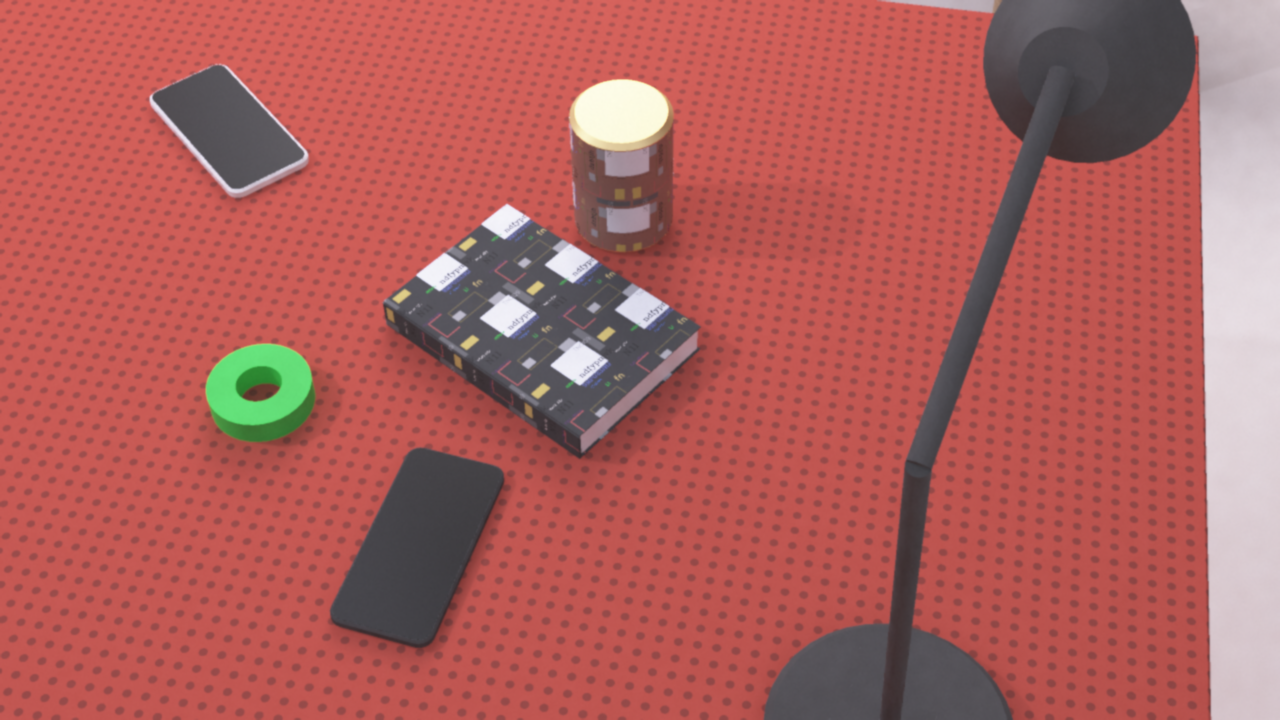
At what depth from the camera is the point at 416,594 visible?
113.7cm

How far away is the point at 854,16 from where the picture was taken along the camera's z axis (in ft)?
4.963

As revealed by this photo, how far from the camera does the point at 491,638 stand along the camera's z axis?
1125 mm

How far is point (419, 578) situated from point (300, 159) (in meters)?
0.404

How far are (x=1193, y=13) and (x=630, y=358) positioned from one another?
1.672 meters

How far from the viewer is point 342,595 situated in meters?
1.137

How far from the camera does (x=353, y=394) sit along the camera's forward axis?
1.253 m

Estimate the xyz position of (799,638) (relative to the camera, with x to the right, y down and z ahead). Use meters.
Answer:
(0.099, 0.173, 1.123)

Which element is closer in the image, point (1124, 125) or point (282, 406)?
point (1124, 125)

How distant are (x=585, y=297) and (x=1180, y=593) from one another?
0.447 meters

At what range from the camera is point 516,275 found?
50.83 inches

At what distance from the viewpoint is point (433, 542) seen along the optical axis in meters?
1.162

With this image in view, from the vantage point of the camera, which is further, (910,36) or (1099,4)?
(910,36)

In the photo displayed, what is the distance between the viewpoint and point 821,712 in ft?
3.510

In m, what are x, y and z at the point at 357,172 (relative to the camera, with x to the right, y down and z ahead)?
(-0.219, -0.145, 1.396)

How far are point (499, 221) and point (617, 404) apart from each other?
190 millimetres

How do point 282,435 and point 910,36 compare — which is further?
point 910,36
